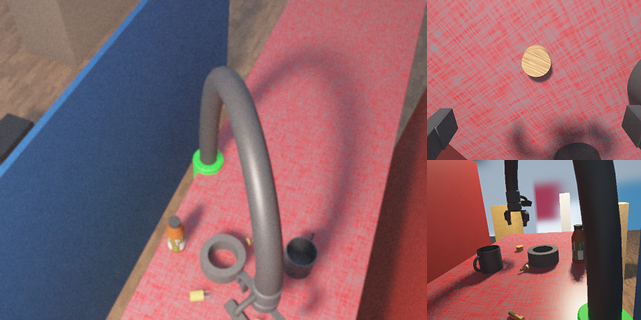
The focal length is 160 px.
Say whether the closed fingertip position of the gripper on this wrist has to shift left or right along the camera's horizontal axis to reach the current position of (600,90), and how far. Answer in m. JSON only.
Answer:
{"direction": "right", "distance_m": 0.091}

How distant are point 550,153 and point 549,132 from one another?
0.05 m

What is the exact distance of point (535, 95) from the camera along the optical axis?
0.23 meters

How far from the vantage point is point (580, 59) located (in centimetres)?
20.5

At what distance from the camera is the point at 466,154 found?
0.931 ft

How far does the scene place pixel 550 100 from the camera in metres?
0.23

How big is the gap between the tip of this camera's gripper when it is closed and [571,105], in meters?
0.15

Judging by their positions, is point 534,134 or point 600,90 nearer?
point 600,90

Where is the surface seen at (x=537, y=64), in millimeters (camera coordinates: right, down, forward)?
(4, -18, 187)

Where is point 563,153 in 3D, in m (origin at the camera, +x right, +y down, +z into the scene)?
(0.048, 0.120, 0.258)

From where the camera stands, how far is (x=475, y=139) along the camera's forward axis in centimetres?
26.8

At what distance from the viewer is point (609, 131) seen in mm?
253

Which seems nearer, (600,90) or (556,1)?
(556,1)

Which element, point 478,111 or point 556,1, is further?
point 478,111

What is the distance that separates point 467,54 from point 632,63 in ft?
0.71

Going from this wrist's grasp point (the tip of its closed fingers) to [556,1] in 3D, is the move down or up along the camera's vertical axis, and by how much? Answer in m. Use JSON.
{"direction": "up", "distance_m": 0.112}

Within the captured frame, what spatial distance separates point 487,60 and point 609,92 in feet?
0.58

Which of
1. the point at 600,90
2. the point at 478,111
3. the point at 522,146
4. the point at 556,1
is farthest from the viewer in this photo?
the point at 522,146

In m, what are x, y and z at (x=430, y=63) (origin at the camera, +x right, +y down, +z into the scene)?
(-0.139, -0.022, 0.213)

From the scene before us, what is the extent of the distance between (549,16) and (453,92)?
0.17 meters

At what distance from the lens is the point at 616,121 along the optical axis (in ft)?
0.80

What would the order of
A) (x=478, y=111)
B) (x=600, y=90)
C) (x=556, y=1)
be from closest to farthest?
(x=556, y=1) → (x=600, y=90) → (x=478, y=111)

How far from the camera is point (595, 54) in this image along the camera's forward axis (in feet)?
0.66

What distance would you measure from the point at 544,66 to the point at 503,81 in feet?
0.22

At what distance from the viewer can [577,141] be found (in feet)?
0.87

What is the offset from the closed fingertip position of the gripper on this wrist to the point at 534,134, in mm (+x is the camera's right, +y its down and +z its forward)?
(-2, 67, 163)

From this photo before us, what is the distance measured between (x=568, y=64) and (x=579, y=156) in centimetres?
14.4
